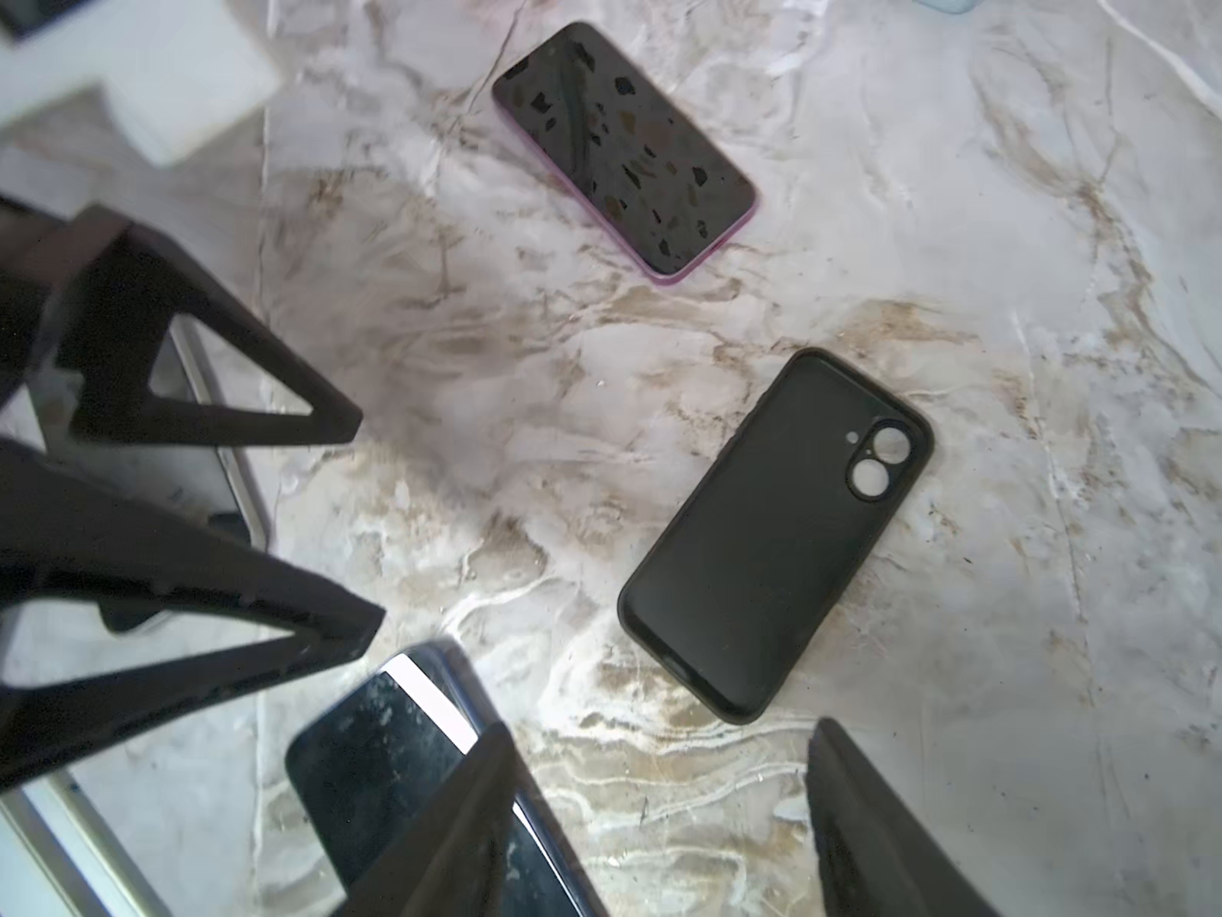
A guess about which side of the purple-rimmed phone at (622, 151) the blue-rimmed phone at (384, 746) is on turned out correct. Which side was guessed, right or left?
Left.
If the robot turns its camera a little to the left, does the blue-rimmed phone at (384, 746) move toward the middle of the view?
Yes.
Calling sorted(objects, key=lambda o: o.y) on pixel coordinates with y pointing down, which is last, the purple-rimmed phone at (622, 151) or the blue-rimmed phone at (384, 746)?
The blue-rimmed phone.
